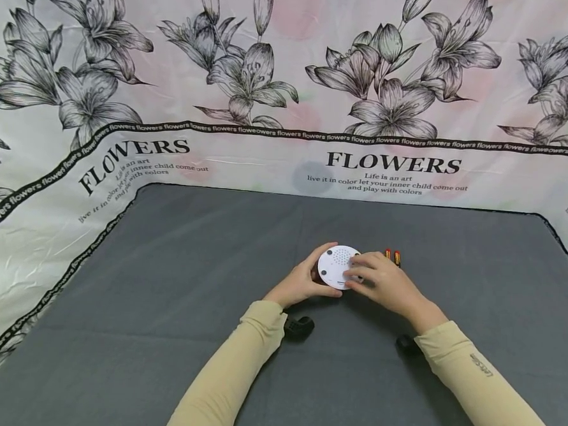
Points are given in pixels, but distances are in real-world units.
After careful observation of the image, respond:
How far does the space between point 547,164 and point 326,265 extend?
21.84 inches

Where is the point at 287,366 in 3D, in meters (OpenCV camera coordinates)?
(0.006, 0.263, 0.482)

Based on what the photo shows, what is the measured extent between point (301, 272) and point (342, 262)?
7.9cm

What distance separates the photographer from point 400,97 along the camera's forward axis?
584 mm

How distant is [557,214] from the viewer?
2.220ft

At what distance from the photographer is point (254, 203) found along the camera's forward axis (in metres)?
0.807

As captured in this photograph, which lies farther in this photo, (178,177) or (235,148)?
(178,177)

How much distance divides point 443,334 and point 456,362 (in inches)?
1.58

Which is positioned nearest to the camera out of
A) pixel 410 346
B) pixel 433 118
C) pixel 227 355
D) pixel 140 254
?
pixel 227 355

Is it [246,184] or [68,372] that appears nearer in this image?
[68,372]

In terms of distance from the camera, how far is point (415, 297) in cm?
45.0

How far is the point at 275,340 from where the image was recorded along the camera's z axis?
1.549 ft

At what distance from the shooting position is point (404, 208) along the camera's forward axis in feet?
2.554

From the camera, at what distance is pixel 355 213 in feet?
2.537

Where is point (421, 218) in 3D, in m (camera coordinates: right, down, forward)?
(0.346, 0.015, 0.752)

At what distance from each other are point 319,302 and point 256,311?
0.433 ft

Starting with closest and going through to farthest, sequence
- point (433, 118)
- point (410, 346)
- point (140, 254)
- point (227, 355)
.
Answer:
point (227, 355) → point (410, 346) → point (433, 118) → point (140, 254)

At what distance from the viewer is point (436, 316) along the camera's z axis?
17.14 inches

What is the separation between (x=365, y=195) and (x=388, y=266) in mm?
318

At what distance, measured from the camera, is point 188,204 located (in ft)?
2.619

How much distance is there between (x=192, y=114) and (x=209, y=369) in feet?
1.767

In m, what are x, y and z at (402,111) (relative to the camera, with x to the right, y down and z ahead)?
(0.239, -0.227, 0.604)

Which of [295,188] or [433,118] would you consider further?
[295,188]
